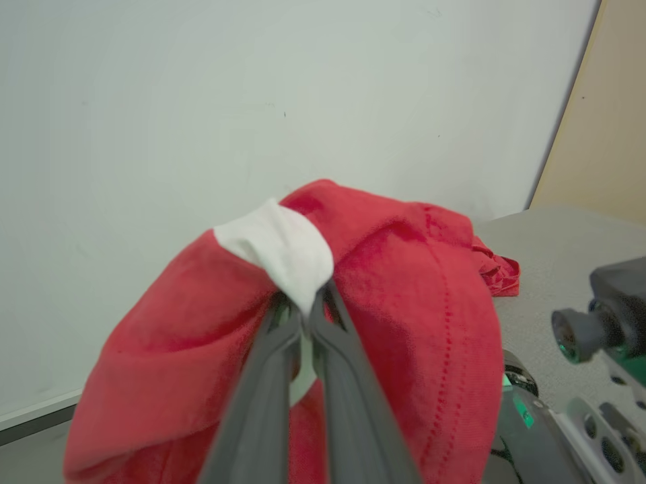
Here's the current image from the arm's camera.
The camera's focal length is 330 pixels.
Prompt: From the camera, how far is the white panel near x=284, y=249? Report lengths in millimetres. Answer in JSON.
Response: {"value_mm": 96}

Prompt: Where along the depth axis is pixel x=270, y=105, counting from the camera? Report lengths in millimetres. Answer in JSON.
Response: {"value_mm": 665}

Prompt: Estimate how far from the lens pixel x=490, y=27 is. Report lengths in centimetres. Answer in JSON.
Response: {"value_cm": 98.7}

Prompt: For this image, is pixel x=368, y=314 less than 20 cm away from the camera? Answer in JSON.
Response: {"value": true}

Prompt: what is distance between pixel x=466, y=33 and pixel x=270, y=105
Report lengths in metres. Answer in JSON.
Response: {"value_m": 0.646}

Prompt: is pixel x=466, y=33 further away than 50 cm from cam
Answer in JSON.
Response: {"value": true}

